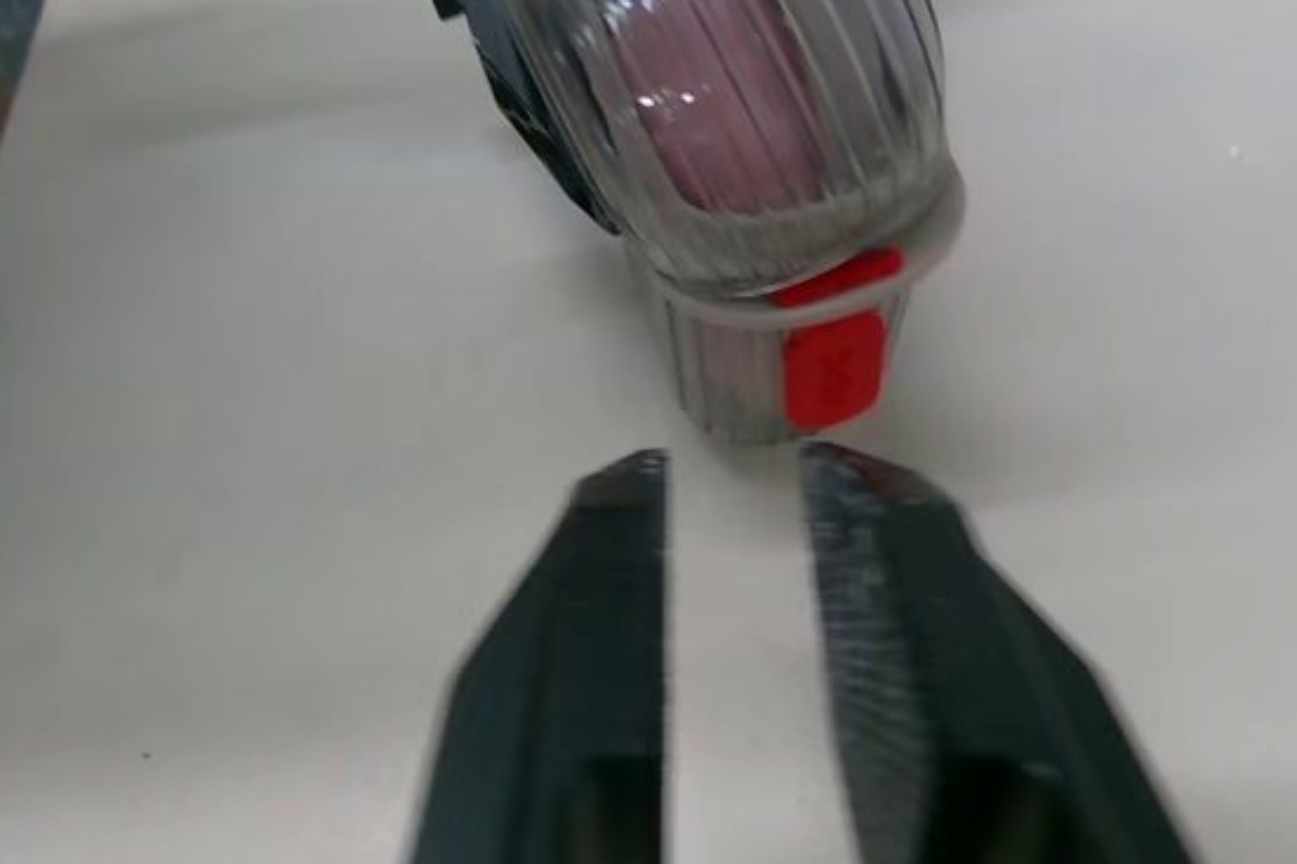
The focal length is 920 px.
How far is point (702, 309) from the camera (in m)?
0.128
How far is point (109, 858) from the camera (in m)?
0.154
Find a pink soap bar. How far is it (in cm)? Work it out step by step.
Position in the image: (721, 102)
Edges: (638, 108), (799, 47)
Size in pixels = sqrt((799 - 638)**2 + (108 - 47)**2) = 172 px
True size ~ 2.2 cm
Depth = focal length * true size / size in pixels = 920 * 2.2 / 172 = 11.8 cm
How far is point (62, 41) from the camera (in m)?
0.269
